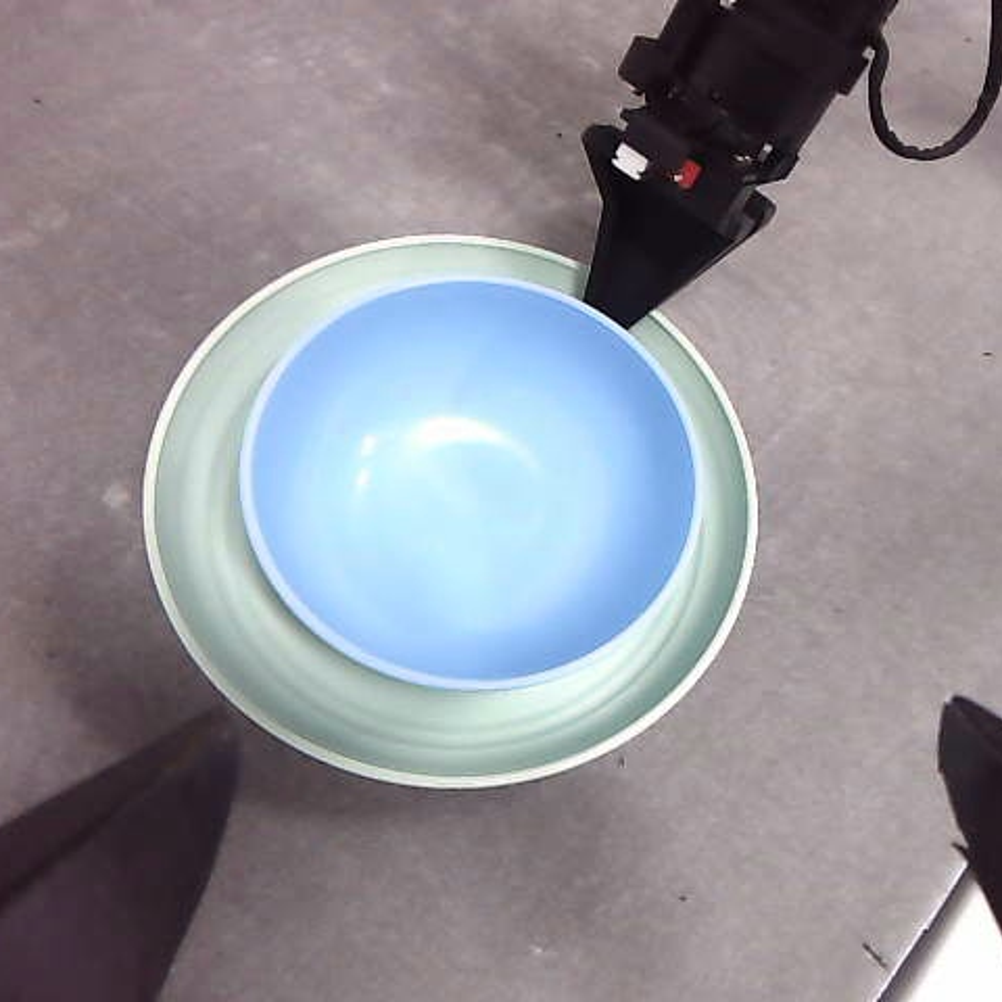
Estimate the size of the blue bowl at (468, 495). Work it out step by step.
True size ≈ 13.9 cm
Opposite edges: (241, 484), (696, 484)
Apparent size = 696 − 241 = 455 px
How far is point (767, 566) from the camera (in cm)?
35.1
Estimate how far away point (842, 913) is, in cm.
29.0
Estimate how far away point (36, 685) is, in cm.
29.2
